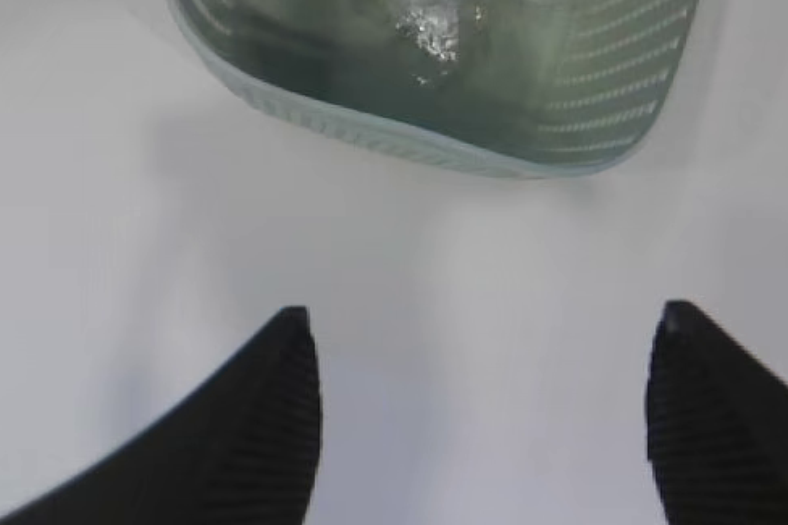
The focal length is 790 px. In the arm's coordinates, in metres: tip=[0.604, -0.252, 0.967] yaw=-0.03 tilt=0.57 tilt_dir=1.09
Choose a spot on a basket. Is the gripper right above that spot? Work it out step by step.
Basket: at (616, 112)
Where the gripper would land: (340, 267)
Gap right in the picture ≈ 0.083 m
Gap up in the picture ≈ 0.053 m
Picture right, in the arm's axes = (cos(yaw), sin(yaw)) = (cos(-0.03), sin(-0.03)) = (1.000, -0.030)
Picture up, in the arm's axes = (-sin(yaw), cos(yaw)) = (0.030, 1.000)
Move = gap right × picture right + gap up × picture up = 0.083 × (1.000, -0.030) + 0.053 × (0.030, 1.000) = (0.085, 0.051) m
New position = tip + move = (0.604, -0.252) + (0.085, 0.051) = (0.689, -0.201) m
Length of the move = √(0.085² + 0.051²) = 0.099 m
Lined up (within 0.02 m)? 0.099 ≥ 0.02, so no
